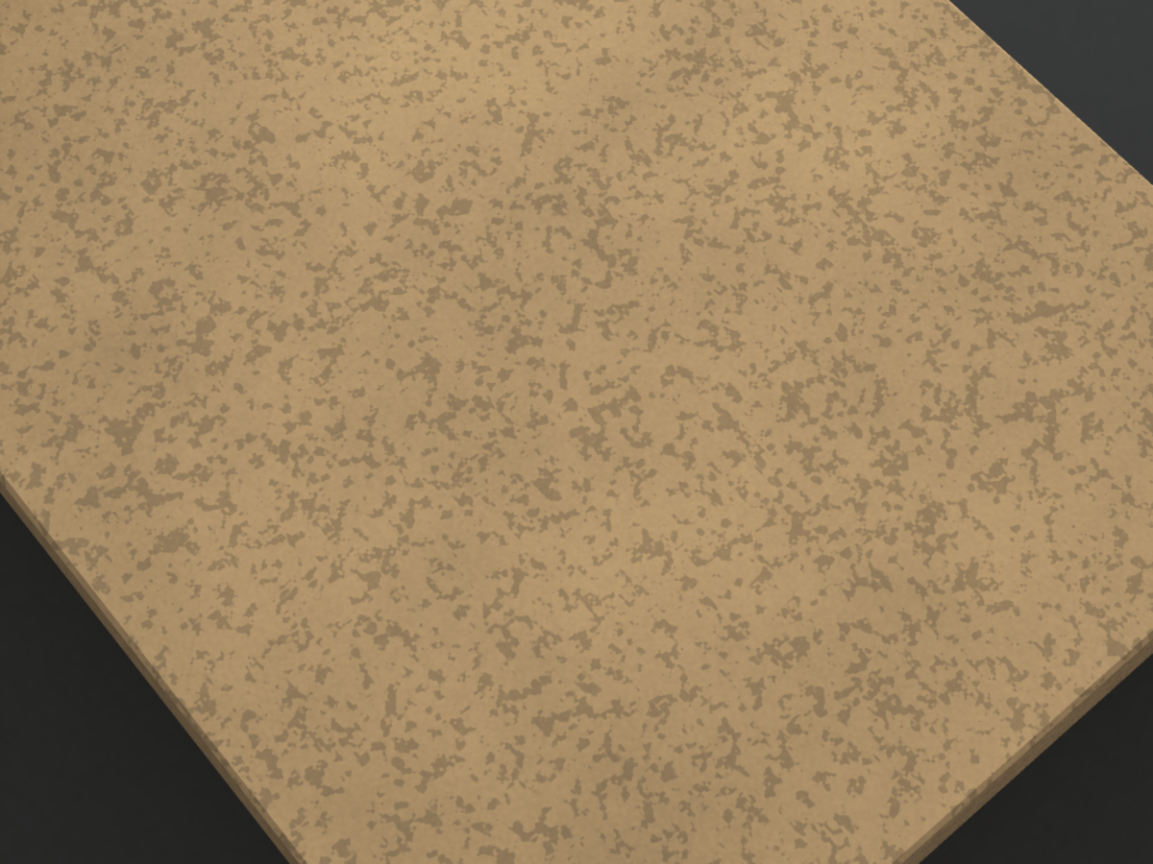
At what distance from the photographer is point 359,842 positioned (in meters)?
0.261

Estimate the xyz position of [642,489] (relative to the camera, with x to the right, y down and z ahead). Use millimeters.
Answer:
(10, 8, 282)

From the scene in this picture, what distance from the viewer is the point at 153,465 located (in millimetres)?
282

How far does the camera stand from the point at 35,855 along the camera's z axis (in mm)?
311

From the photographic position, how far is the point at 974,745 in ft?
0.876

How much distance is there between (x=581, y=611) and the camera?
0.274m

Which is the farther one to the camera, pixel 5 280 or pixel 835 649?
pixel 5 280

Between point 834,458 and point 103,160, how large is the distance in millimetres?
122

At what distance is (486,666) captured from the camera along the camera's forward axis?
27.1 centimetres

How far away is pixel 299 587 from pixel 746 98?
105 mm

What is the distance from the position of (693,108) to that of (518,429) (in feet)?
0.202

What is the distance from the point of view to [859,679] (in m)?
0.271

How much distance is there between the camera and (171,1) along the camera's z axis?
1.032 ft

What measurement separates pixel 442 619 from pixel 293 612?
0.069 feet

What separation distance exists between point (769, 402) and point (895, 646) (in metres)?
0.041

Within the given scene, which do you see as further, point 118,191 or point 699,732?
point 118,191

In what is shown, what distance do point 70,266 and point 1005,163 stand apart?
0.145 metres

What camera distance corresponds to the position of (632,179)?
0.302m

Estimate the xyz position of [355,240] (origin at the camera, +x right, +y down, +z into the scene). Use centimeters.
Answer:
(-3.4, -2.9, 29.7)

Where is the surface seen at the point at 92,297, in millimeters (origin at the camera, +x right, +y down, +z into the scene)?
(-73, -20, 293)
